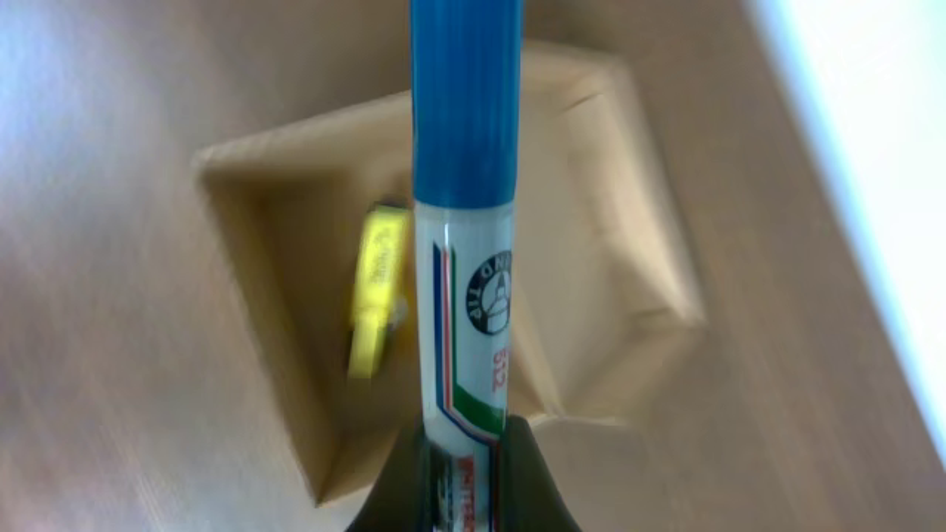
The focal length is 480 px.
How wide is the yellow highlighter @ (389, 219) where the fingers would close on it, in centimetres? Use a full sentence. The width across the yellow highlighter @ (389, 219) works out to 2.9 centimetres.
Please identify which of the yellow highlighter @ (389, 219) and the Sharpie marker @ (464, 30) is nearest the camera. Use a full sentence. In the depth comparison of the yellow highlighter @ (389, 219) and the Sharpie marker @ (464, 30), the closer one is the Sharpie marker.
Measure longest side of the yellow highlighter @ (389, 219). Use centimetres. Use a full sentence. The overall length of the yellow highlighter @ (389, 219) works out to 12.6 centimetres.
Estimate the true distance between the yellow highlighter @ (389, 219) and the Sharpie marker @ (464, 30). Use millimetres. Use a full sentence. The yellow highlighter @ (389, 219) and the Sharpie marker @ (464, 30) sit about 282 millimetres from each other.
